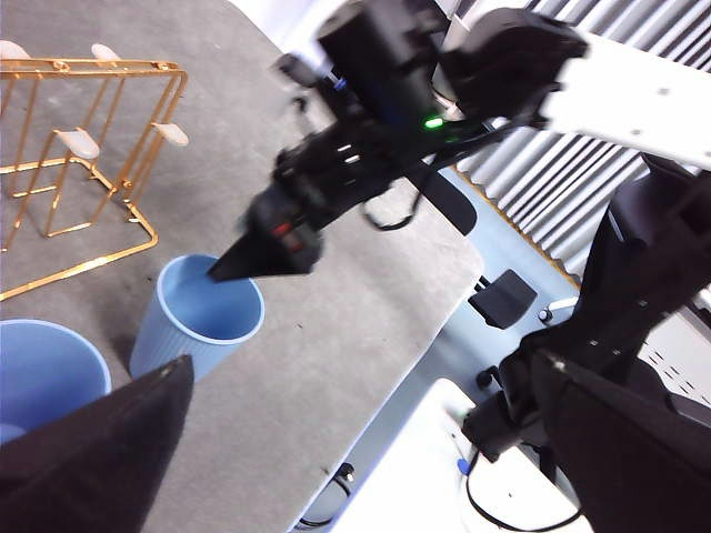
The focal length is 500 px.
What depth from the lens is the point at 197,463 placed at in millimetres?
403

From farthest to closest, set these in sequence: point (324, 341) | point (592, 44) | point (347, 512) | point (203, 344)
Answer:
point (324, 341)
point (347, 512)
point (203, 344)
point (592, 44)

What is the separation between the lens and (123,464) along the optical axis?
0.326ft

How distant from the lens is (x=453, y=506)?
1.769 feet

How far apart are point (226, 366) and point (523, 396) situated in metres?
0.325

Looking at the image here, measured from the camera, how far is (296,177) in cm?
35.6

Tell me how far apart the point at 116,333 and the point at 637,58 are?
1.463 ft

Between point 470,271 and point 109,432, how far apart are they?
85.0 cm

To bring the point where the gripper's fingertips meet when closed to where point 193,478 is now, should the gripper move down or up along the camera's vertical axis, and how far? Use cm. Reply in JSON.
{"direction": "down", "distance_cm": 13.7}

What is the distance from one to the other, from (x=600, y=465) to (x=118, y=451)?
3.76 inches

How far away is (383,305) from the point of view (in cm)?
68.7

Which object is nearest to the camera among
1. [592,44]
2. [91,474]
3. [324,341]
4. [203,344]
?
[91,474]

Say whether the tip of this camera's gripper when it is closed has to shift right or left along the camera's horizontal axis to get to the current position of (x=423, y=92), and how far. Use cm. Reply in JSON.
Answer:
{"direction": "right", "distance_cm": 3.8}

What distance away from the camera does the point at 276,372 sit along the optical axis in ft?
1.664

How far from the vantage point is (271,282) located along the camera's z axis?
587 millimetres

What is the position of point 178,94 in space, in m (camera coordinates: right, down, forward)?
(-0.166, -0.155, 0.454)

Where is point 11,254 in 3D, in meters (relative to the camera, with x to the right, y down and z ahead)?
(-0.295, -0.011, 0.425)

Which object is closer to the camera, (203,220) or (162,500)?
(162,500)

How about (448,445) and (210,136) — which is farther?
(210,136)

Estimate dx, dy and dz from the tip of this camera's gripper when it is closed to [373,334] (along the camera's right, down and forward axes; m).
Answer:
(0.013, 0.058, 0.501)

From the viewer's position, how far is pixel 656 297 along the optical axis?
46.9cm

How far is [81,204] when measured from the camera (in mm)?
503

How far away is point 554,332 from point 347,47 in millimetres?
386

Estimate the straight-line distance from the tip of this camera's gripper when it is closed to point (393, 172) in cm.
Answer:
24.4

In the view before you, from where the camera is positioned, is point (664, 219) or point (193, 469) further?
point (664, 219)

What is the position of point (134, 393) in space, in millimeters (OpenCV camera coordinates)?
(-48, 26, 106)

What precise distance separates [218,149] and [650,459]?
68.6cm
